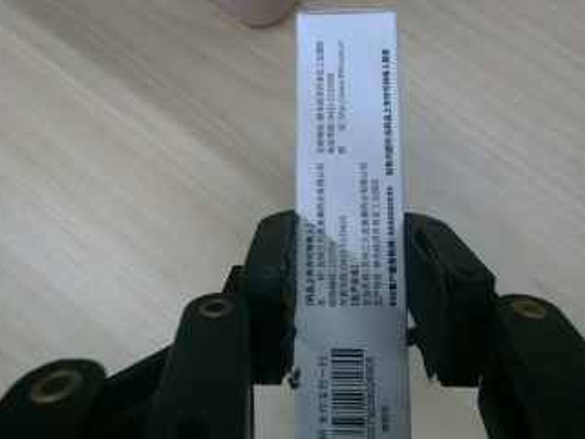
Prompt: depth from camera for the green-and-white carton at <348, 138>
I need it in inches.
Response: 3.8 in

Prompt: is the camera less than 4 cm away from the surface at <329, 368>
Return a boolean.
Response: false

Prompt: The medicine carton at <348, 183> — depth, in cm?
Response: 9.6 cm

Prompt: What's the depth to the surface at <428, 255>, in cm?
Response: 8.0 cm

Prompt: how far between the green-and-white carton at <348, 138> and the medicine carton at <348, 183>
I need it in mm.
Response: 11 mm

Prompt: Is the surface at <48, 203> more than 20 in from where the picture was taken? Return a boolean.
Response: false

